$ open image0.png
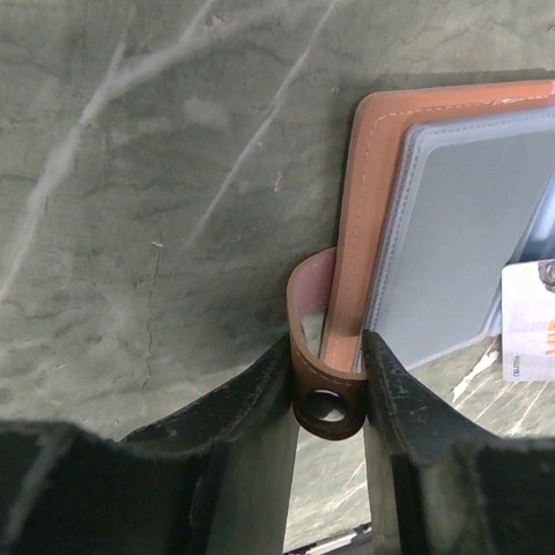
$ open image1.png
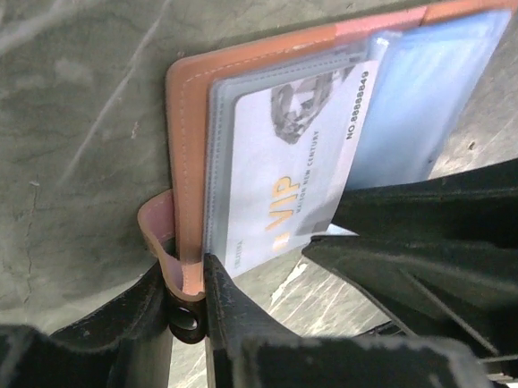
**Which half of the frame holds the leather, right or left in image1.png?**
left

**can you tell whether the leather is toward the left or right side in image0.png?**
right

